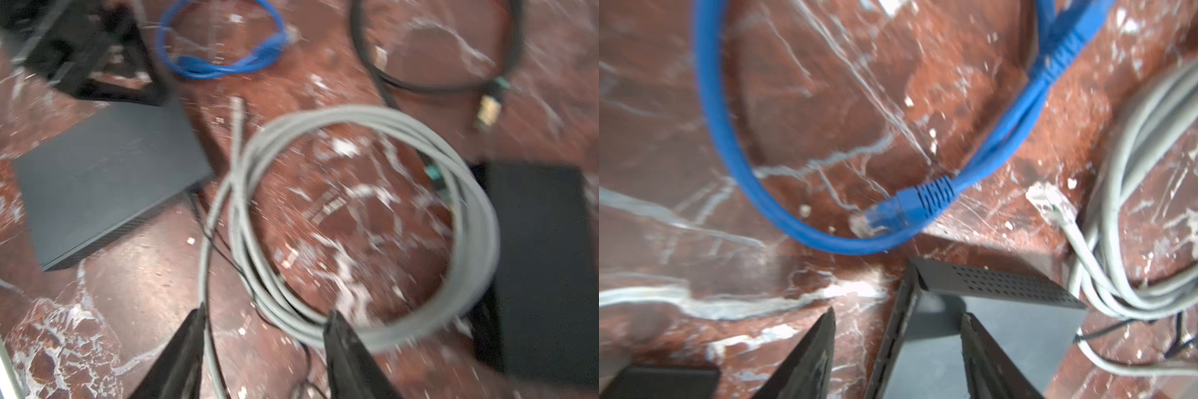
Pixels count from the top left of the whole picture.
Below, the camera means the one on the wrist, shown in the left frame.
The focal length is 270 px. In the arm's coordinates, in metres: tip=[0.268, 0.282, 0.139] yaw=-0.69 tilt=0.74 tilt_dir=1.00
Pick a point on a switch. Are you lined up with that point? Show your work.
Switch: at (546, 258)
Spot straight below the gripper: (275, 280)
Offset right in the image ≈ 0.190 m
Offset up in the image ≈ 0.016 m
Image right, in the arm's axes = (cos(yaw), sin(yaw)) = (cos(-0.69), sin(-0.69)) = (0.771, -0.637)
Image up, in the arm's axes = (-sin(yaw), cos(yaw)) = (0.637, 0.771)
Move = offset right × image right + offset up × image up = 0.190 × (0.771, -0.637) + 0.016 × (0.637, 0.771) = (0.157, -0.109) m
Target = tip + move = (0.268, 0.282) + (0.157, -0.109) = (0.425, 0.173) m
Length of the move = √(0.157² + (-0.109)²) = 0.191 m
Lined up (within 0.02 m)? 0.191 ≥ 0.02, so no
